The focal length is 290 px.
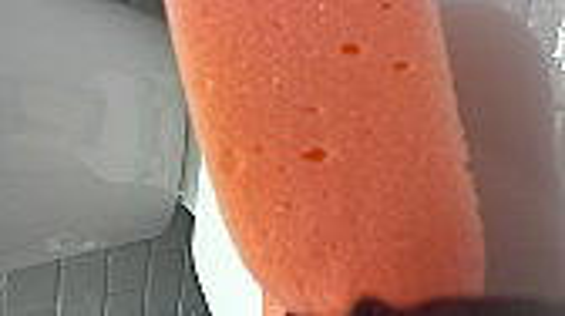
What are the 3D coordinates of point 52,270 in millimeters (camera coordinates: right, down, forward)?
(-420, 208, 550)

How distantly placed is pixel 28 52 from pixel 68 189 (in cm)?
17.1

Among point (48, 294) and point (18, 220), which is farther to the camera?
point (48, 294)

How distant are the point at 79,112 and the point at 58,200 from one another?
0.116 metres

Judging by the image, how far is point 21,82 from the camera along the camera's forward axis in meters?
0.336

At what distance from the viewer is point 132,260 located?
62.5 cm

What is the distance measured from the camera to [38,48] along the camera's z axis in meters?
0.344

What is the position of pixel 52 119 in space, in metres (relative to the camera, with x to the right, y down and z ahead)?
(-0.271, -0.050, 0.355)

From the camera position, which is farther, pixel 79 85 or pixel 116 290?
pixel 116 290

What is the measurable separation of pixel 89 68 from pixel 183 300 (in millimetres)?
561

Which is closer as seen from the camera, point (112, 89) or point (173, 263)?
point (112, 89)

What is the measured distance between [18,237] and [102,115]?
0.183 metres

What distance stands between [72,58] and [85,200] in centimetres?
18.3

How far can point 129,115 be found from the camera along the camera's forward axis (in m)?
0.402

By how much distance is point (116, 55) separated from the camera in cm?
39.1

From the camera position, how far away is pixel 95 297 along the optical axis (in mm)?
599

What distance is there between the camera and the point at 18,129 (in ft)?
1.111

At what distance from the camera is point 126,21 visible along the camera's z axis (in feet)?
1.319

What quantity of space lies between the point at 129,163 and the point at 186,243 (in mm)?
333

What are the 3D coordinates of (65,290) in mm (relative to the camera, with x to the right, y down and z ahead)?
(-407, 254, 568)

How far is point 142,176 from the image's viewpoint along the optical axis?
0.426m
